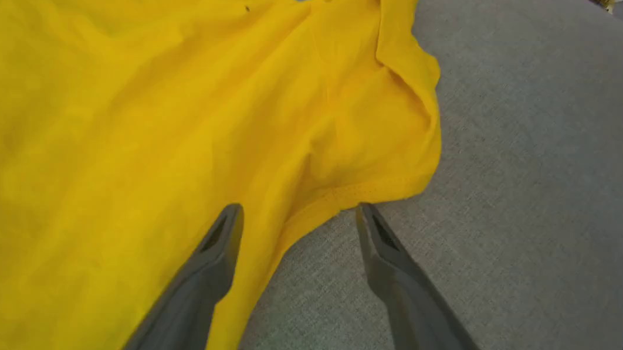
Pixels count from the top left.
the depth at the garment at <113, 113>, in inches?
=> 6 in
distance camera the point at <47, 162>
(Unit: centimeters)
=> 14 cm
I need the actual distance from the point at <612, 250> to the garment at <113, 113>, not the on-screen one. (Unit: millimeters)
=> 301 mm
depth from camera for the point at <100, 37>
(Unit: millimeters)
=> 175 mm
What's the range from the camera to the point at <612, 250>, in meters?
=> 0.17 m
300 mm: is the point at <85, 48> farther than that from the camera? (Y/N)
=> N
